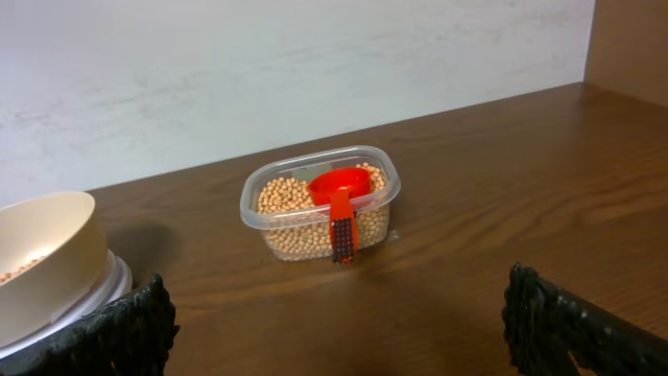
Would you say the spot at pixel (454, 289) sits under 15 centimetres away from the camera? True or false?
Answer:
False.
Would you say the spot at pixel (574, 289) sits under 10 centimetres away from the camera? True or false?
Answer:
False.
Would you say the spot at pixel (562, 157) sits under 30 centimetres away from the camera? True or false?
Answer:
False.
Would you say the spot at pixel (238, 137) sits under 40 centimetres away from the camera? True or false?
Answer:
False.
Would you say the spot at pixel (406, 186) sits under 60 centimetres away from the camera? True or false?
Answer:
True.
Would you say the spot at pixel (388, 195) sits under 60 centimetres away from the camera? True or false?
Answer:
True.
